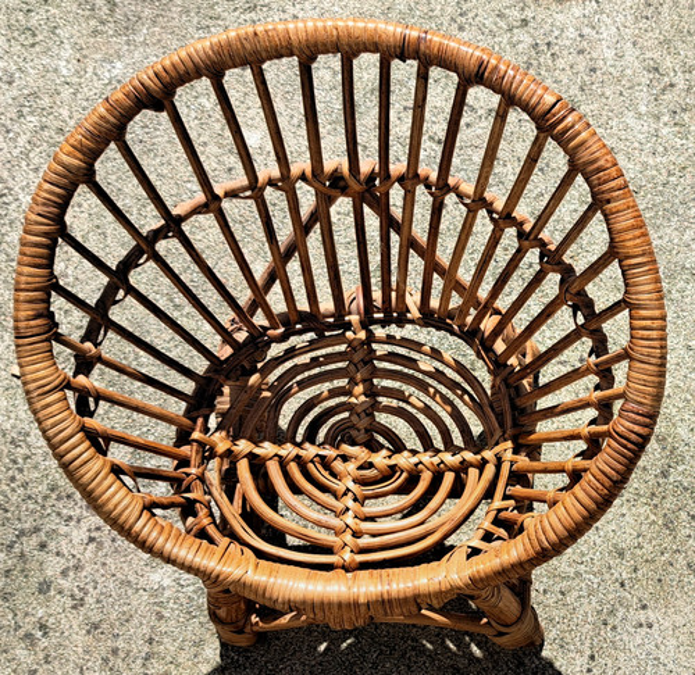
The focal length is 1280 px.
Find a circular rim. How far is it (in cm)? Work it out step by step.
Pixel: (236, 559)
Endpoints: (25, 236), (653, 409)
Apparent span = sqrt((653 - 25)^2 + (409 - 236)^2) = 651 px
True span ≈ 44.0 cm
Distance from the camera = focal length * true span / apparent span = 1280 * 44.0 / 651 = 86.5 cm
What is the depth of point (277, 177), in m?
0.980
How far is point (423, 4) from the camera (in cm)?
129.2
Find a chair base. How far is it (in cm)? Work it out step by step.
Pixel: (488, 620)
Endpoints: (210, 617), (538, 620)
Apparent span = sqrt((538 - 210)^2 + (620 - 617)^2) = 328 px
True span ≈ 25.4 cm
Distance from the camera = focal length * true span / apparent span = 1280 * 25.4 / 328 = 99.1 cm
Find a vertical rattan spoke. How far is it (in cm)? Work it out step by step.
Pixel: (382, 181)
Endpoints: (382, 56), (385, 311)
Apparent span = sqrt((385 - 382)^2 + (311 - 56)^2) = 255 px
True span ≈ 20.2 cm
Distance from the camera = focal length * true span / apparent span = 1280 * 20.2 / 255 = 101.4 cm
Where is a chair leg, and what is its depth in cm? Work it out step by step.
Pixel: (512, 615)
Endpoints: (491, 589), (535, 646)
Apparent span = sqrt((535 - 491)^2 + (646 - 589)^2) = 72 px
True span ≈ 5.6 cm
Distance from the camera = focal length * true span / apparent span = 1280 * 5.6 / 72 = 99.6 cm
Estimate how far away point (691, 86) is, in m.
1.261
